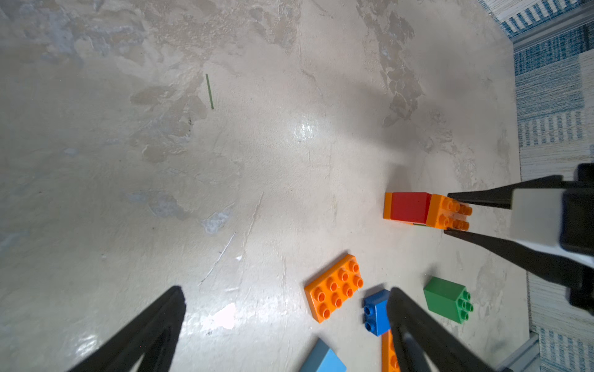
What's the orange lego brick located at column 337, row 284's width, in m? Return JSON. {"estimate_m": 0.035}
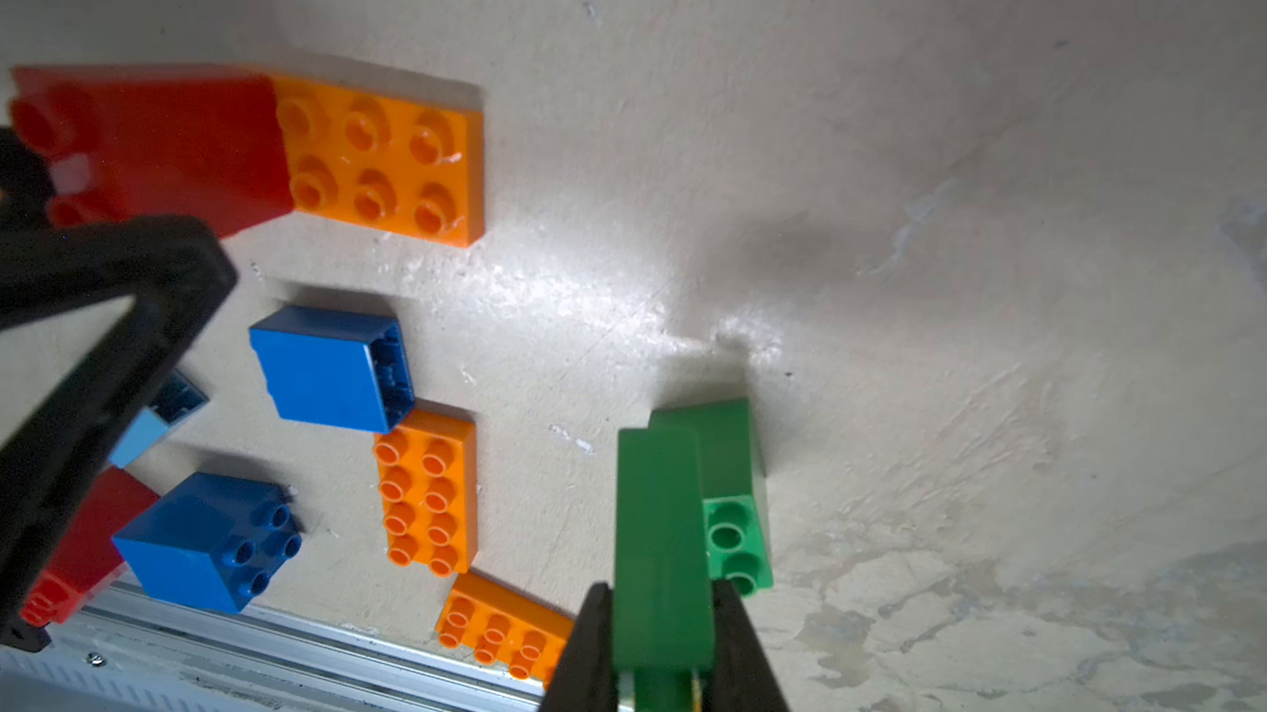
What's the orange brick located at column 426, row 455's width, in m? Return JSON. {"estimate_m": 0.032}
